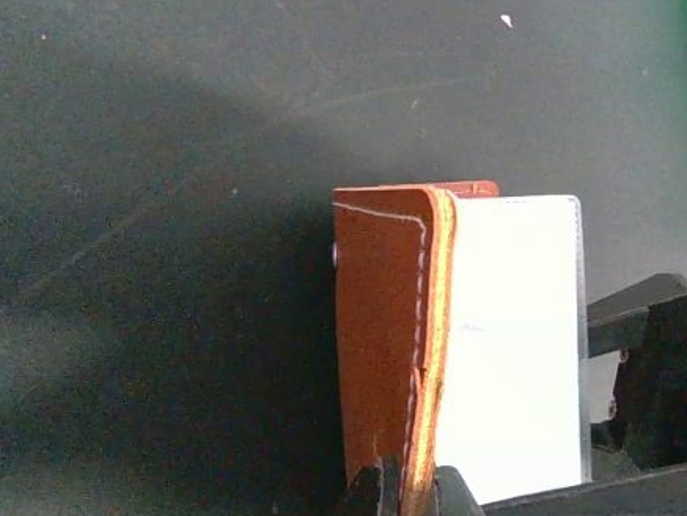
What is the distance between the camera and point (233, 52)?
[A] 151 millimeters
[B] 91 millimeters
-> A
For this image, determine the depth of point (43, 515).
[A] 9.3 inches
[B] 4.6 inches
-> B
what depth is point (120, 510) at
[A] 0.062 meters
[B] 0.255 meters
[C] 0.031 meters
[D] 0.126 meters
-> D
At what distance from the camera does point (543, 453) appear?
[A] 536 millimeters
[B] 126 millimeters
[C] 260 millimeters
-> B
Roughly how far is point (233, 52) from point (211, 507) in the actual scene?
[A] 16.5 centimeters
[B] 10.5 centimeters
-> B
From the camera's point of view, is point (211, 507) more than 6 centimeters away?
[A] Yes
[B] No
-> A
